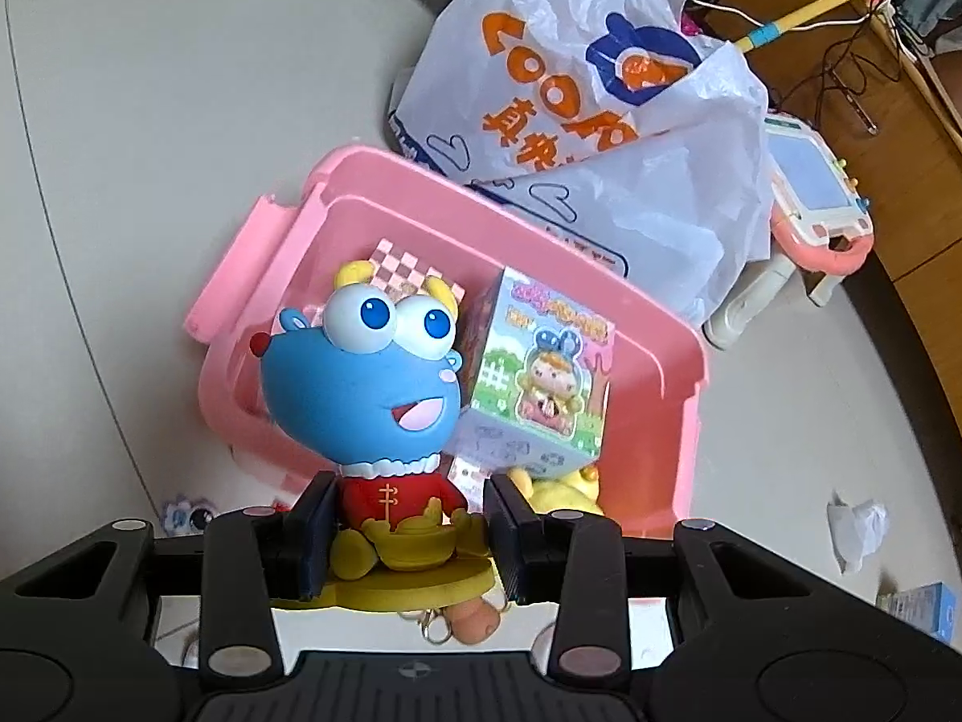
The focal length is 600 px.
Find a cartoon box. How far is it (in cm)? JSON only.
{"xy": [538, 354], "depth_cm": 32.4}
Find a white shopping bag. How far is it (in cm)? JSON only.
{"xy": [560, 89], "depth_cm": 43.1}
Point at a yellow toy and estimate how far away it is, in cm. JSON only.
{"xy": [579, 489], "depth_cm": 34.2}
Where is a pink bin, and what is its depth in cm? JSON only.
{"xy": [364, 194], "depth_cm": 35.4}
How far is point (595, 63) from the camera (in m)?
0.41
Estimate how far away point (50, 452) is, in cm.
34.1
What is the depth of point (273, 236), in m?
0.32
